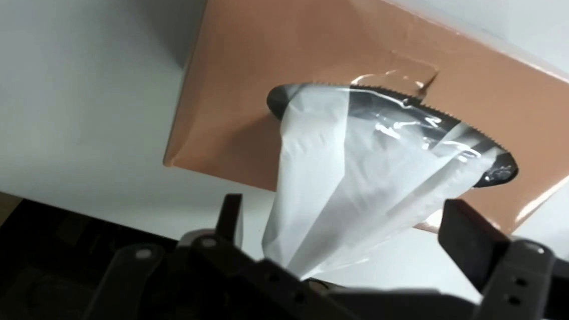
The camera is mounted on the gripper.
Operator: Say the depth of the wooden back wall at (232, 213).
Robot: I can't see the wooden back wall here.
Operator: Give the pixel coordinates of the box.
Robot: (312, 35)
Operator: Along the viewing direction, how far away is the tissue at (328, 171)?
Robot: I'd estimate 16.4 centimetres.
